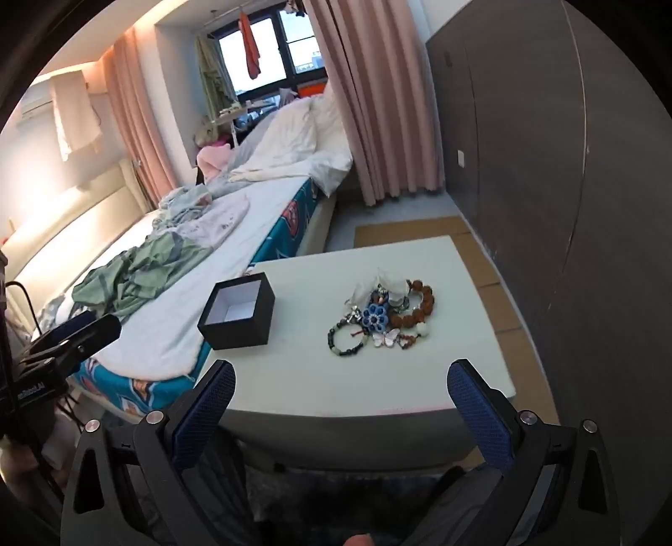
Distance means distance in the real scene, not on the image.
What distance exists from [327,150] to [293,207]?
864 millimetres

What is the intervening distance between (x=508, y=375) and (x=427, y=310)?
148 millimetres

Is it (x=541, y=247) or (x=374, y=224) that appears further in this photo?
(x=374, y=224)

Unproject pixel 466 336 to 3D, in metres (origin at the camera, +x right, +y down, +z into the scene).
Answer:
(0.167, 0.062, 0.309)

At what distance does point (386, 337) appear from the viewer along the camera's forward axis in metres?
0.344

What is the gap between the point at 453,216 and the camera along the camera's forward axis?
1.469 metres

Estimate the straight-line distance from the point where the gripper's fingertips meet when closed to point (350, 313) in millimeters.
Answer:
261

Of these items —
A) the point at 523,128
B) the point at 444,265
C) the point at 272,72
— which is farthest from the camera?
the point at 272,72

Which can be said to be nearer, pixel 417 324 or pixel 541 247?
pixel 417 324

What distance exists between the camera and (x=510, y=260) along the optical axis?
2.876ft

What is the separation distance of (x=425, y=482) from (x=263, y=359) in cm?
51.0

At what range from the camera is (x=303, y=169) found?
4.006 ft

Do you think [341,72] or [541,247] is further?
[341,72]

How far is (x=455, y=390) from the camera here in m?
0.098

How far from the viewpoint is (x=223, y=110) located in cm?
165.4

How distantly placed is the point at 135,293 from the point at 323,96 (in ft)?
6.274

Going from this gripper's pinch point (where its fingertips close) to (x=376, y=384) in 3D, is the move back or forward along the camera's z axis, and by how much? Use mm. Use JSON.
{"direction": "forward", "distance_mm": 163}

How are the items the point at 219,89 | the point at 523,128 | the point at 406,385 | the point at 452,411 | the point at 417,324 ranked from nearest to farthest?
the point at 452,411 < the point at 406,385 < the point at 417,324 < the point at 523,128 < the point at 219,89

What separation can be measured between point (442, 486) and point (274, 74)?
3302 millimetres

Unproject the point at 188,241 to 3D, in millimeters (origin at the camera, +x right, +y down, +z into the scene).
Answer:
(-493, -157, 734)

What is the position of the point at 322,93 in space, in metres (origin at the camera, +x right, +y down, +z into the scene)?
(-0.167, -1.877, 1.960)

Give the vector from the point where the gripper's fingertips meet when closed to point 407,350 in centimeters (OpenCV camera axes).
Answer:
(8.6, 4.3, 19.1)

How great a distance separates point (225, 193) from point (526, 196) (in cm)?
148.3

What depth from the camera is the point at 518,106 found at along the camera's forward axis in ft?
1.685

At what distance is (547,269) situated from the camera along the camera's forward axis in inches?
23.54

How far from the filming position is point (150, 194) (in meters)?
1.900

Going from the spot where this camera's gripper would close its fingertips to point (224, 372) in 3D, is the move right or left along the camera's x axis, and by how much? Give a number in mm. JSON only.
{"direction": "left", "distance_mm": 48}
